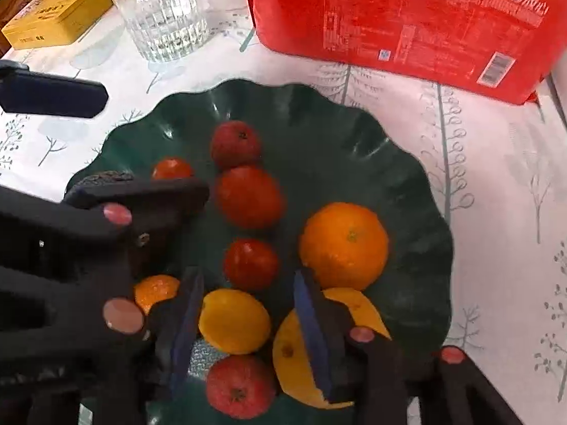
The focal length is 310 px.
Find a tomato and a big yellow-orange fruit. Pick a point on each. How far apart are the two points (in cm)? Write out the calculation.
Tomato: pixel (251, 260), depth ≈ 14.7 cm
Big yellow-orange fruit: pixel (344, 239), depth ≈ 13.9 cm
Difference in the image plane ≈ 4.4 cm
Depth difference = 14.7 - 13.9 = 0.8 cm
Distance = √(difference in the image plane² + depth difference²) = √(4.4² + 0.8²) = 4.5 cm
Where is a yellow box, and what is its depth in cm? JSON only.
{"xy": [56, 19], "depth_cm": 29.3}
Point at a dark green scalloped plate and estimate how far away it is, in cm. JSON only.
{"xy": [324, 150], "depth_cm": 19.2}
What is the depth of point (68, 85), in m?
0.115
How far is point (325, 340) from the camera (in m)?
0.078
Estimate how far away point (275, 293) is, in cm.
16.1
